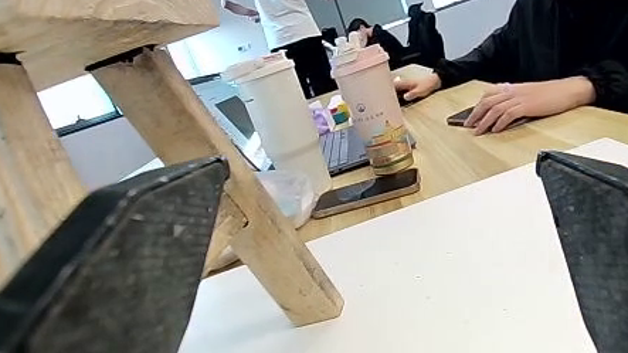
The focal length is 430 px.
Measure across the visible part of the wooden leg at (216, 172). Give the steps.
Physical size ≈ 20.8 cm
Edges: (128, 61), (332, 317)
Size in the image = sqrt((332 - 128)^2 + (317 - 61)^2) = 327 px
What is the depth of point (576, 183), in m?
0.082
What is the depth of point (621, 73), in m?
0.629
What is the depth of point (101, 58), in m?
0.198
